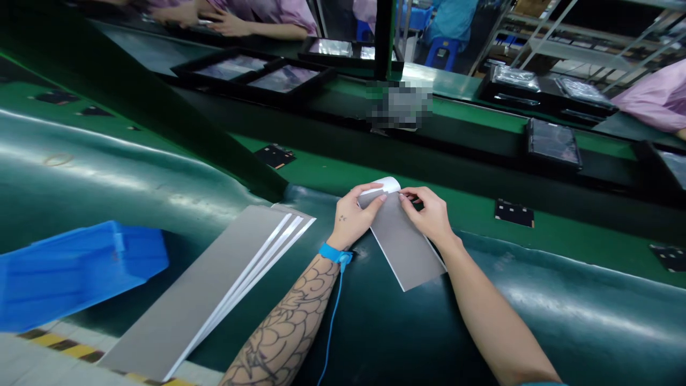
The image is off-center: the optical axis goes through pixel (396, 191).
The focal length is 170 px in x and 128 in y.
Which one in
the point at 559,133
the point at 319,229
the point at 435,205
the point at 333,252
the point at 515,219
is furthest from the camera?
the point at 559,133

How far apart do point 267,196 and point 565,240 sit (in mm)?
648

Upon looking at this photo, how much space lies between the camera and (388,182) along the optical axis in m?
0.340

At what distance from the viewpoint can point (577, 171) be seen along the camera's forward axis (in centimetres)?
52.5

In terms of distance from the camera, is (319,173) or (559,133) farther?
(559,133)

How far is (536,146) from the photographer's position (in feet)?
1.672

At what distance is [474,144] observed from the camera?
527 millimetres

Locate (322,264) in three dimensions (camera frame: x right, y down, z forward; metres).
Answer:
(-0.112, 0.146, 0.252)

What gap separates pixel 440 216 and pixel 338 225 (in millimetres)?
178

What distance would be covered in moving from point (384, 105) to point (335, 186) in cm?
42.4

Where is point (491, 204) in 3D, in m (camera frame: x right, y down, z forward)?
(0.236, 0.043, 0.416)

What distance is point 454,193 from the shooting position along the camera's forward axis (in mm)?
418

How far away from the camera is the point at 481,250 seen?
13.51 inches

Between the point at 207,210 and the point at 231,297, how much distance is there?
0.223 m

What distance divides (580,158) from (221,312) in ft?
3.077

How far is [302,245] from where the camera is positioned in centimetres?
32.5

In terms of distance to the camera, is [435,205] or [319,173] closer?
[435,205]

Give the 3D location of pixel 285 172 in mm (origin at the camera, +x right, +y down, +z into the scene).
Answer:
(-263, -60, 396)

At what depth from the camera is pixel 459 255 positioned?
0.285 m

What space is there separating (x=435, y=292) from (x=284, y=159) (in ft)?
1.675

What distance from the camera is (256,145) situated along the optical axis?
0.437 m

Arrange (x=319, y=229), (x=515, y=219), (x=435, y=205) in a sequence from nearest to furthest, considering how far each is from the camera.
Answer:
(x=435, y=205) < (x=319, y=229) < (x=515, y=219)

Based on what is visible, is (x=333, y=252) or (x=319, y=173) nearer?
(x=333, y=252)
